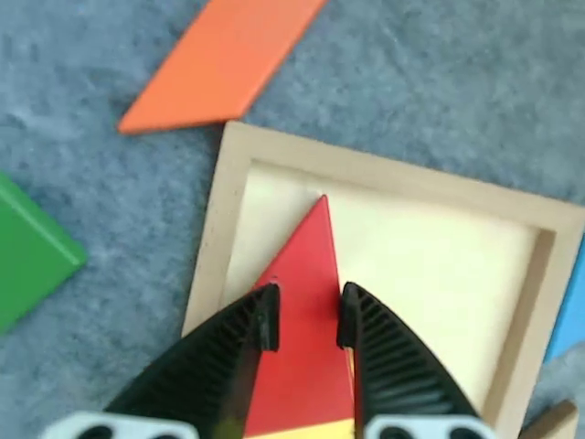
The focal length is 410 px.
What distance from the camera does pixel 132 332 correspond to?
0.441 ft

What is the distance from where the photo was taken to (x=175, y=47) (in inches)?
4.79

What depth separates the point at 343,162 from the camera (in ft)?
0.410

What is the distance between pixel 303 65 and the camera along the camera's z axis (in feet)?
0.417

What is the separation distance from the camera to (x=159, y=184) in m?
0.127

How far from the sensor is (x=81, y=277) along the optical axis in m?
0.129

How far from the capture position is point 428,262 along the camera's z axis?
0.468 feet

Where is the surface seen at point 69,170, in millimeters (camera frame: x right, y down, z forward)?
(-70, -15, 123)

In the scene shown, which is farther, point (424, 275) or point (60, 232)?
point (424, 275)

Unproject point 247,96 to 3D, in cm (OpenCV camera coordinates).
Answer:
(-1.6, -3.5, 11.7)

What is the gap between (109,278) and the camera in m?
0.130

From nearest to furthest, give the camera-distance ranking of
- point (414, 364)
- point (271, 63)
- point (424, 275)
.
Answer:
1. point (414, 364)
2. point (271, 63)
3. point (424, 275)

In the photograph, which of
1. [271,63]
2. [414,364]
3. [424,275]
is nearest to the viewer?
[414,364]

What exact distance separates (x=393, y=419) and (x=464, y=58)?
4.42 inches

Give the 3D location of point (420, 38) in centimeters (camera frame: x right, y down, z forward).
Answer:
(3.7, -5.7, 13.1)

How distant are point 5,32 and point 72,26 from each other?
1.9cm

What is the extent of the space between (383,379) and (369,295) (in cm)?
3.0

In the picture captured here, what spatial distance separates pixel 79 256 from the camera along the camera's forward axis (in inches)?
4.75

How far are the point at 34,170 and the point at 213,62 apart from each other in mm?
62

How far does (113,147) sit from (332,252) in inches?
2.87

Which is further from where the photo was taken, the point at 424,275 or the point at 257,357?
the point at 424,275

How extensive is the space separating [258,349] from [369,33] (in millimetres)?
100
